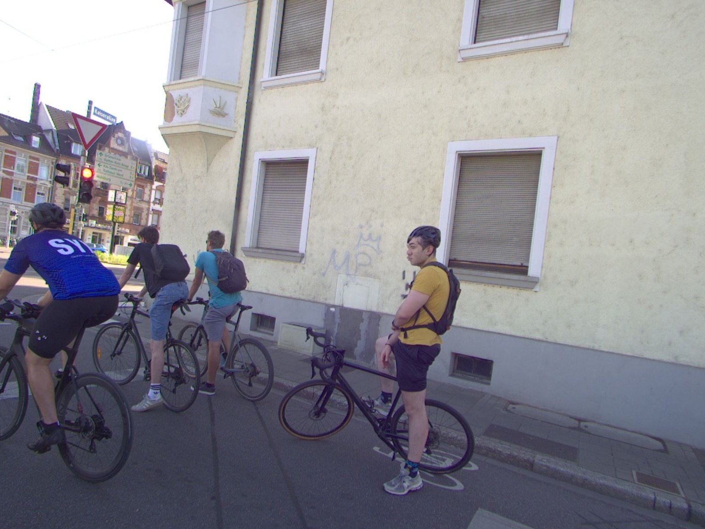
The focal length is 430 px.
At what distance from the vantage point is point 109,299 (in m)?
2.78

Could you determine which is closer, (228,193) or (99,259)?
(99,259)

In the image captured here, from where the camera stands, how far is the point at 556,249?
6156 mm

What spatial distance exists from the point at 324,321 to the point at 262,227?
8.08 ft

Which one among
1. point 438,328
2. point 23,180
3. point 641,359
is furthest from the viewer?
point 23,180

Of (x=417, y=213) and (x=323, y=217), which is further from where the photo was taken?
(x=323, y=217)

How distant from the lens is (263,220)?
29.0 ft

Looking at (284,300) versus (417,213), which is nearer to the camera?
(417,213)

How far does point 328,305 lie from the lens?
7.71m

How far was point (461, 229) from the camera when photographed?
6938mm

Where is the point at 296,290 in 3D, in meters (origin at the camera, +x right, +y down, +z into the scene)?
(-1.06, 0.48, 8.13)

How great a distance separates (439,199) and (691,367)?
3.78 metres

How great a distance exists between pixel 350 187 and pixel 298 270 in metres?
1.76

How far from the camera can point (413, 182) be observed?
23.6 feet

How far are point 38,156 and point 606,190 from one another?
62.6 m

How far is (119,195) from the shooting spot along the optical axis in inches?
1282

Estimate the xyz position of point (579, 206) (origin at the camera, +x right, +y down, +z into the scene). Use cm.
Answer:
(304, -75, 605)

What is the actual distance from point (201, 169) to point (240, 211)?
1.58 metres

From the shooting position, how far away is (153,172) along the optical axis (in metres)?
65.7

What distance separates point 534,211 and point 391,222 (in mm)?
2162

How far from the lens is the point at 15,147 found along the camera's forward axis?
4848 cm

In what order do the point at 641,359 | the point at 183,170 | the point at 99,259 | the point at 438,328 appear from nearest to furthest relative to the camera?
the point at 99,259 < the point at 438,328 < the point at 641,359 < the point at 183,170

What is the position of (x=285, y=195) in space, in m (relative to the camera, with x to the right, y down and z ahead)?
(-1.35, -1.32, 8.64)
